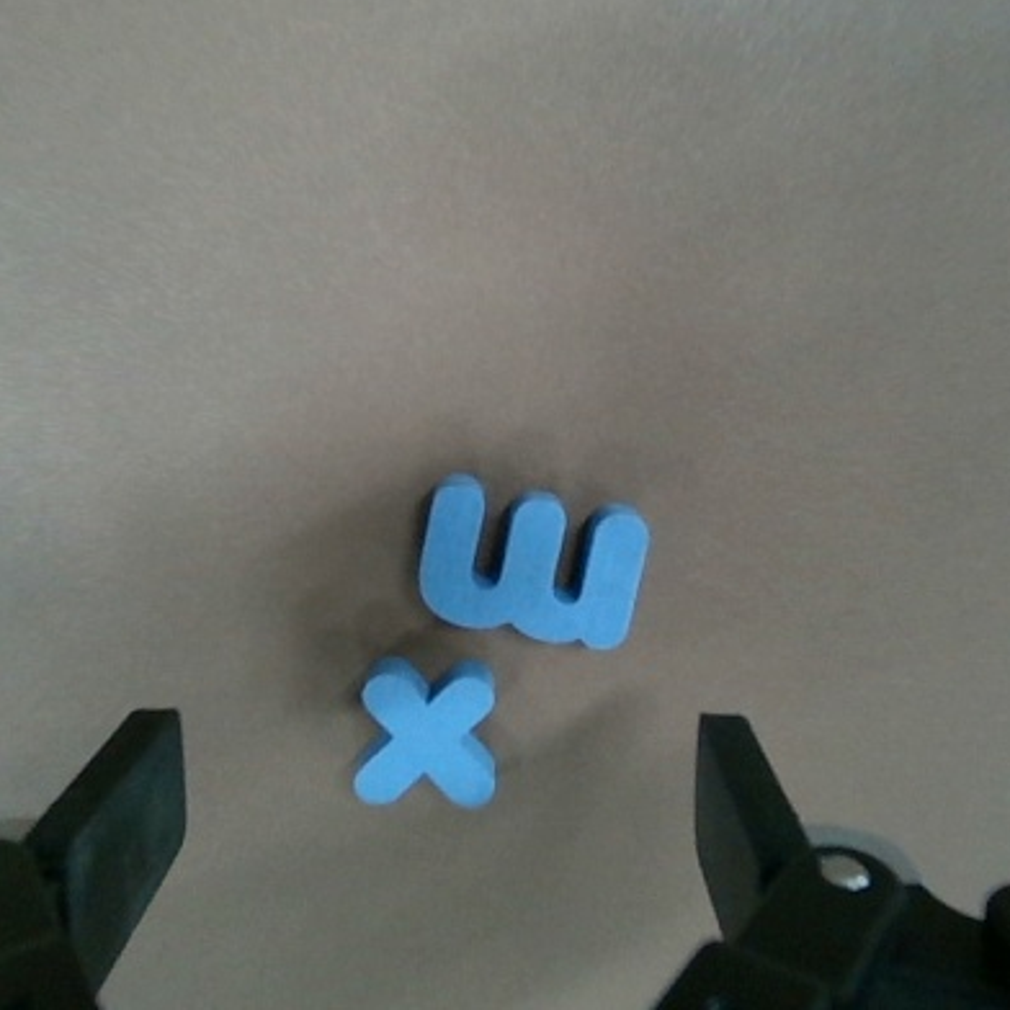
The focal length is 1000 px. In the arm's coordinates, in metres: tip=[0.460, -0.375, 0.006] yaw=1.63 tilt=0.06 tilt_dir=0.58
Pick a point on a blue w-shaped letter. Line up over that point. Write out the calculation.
Blue w-shaped letter: pixel (591, 611)
Going straight down, the gripper lands at: (438, 760)
Offset right in the picture: about 0.026 m
Offset up in the picture: about 0.027 m
Picture right, in the arm's axes = (cos(yaw), sin(yaw)) = (cos(1.63), sin(1.63)) = (-0.059, 0.998)
Picture up, in the arm's axes = (-sin(yaw), cos(yaw)) = (-0.998, -0.059)
Move = offset right * picture right + offset up * picture up = 0.026 * (-0.059, 0.998) + 0.027 * (-0.998, -0.059) = (-0.028, 0.024) m
Goal = tip + move = (0.460, -0.375) + (-0.028, 0.024) = (0.432, -0.351) m
Length of the move = sqrt((-0.028)^2 + 0.024^2) = 0.037 m
Lined up before the move (within 0.02 m)? 0.037 >= 0.02, so no
